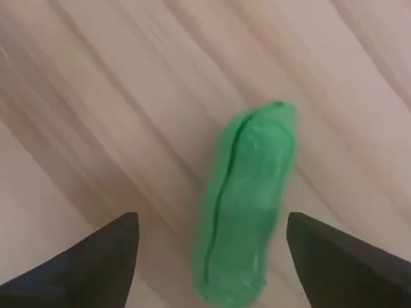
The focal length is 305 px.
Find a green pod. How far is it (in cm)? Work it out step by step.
Position in the image: (246, 208)
Endpoints: (202, 195), (279, 214)
Size in pixels = √((279 - 202)² + (214 - 195)²) = 79 px
Real size ≈ 3.1 cm
Depth = focal length × real size / size in pixels = 305 × 3.1 / 79 = 12.0 cm
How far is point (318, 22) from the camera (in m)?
0.134
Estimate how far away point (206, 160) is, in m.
0.138
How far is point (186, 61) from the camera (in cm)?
13.5
